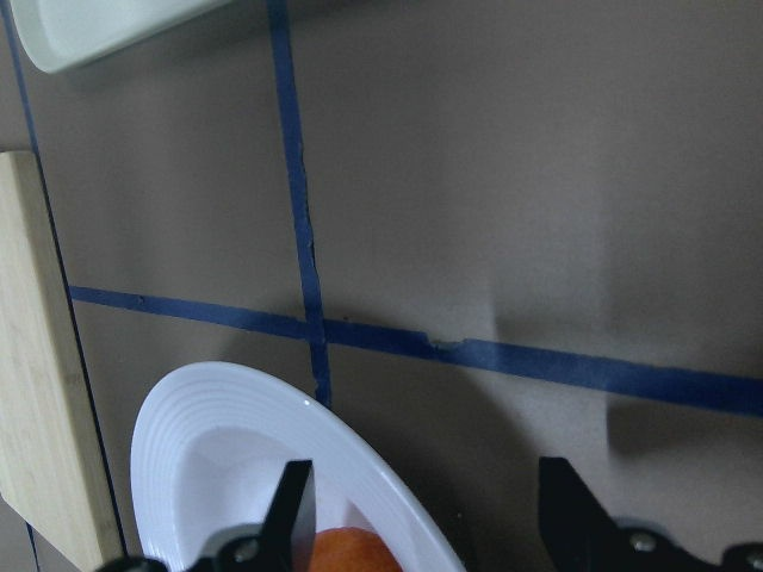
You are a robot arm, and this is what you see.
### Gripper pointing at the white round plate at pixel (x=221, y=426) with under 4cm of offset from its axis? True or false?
false

